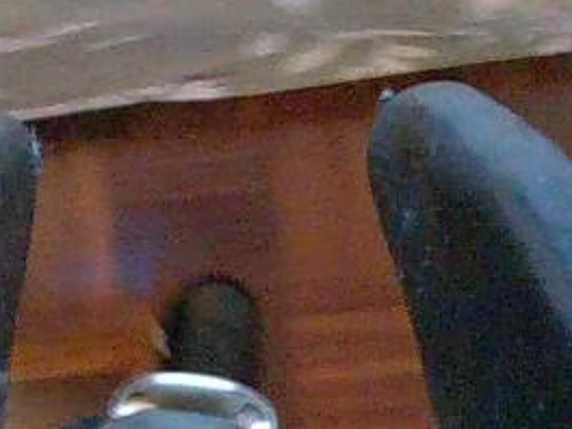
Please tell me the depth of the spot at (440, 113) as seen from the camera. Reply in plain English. From the lens, the spot at (440, 113) is about 9.0 centimeters away.
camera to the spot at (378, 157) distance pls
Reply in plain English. Along the camera's viewing axis, the spot at (378, 157) is 10.5 centimeters out.
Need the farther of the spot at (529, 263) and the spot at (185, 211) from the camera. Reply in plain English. For the spot at (529, 263) versus the spot at (185, 211), the deeper object is the spot at (185, 211).
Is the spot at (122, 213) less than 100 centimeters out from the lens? yes
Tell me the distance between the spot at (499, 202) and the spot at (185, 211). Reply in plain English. The straight-line distance between the spot at (499, 202) and the spot at (185, 211) is 61.9 centimeters.
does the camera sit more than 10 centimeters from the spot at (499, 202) no
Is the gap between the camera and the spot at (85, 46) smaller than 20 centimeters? no
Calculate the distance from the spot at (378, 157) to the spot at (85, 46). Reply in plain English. As the crow flies, the spot at (378, 157) to the spot at (85, 46) is 33.4 centimeters.
